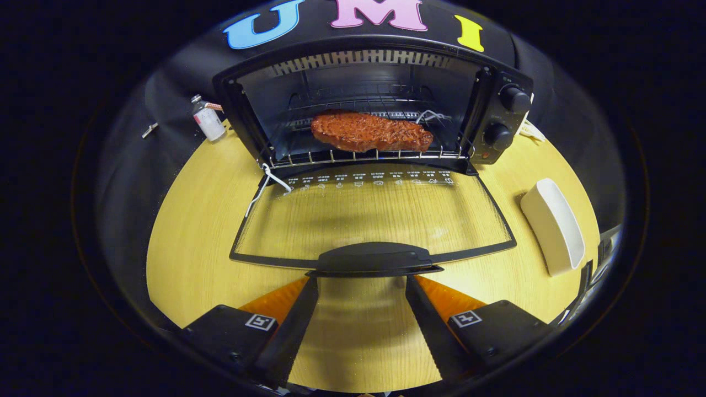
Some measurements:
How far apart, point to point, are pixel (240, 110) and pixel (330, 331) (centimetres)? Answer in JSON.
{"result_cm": 25.7}
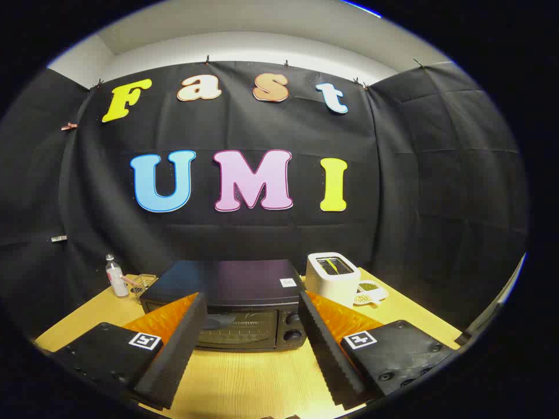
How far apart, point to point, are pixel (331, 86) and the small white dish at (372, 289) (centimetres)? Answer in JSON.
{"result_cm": 128.5}
